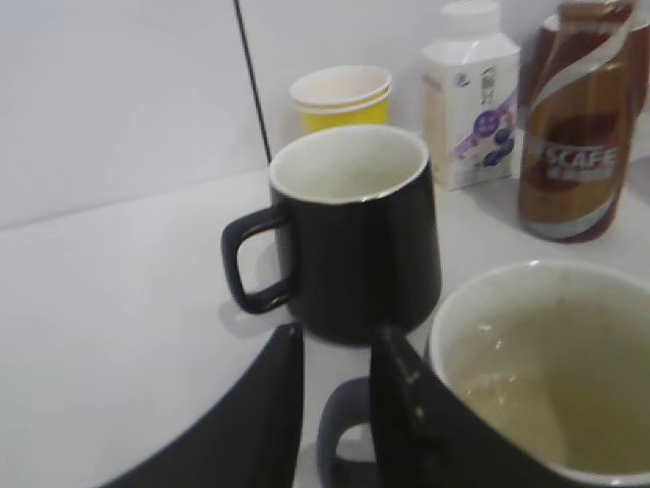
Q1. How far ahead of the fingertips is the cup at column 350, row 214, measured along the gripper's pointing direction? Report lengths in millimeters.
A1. 106 millimeters

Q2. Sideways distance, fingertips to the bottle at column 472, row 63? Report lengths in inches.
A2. right: 3.7 inches

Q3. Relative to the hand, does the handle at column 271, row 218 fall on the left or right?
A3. left

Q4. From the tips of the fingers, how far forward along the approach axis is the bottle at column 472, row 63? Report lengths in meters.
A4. 0.251 meters

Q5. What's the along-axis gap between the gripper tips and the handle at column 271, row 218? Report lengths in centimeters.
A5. 12.3 centimeters

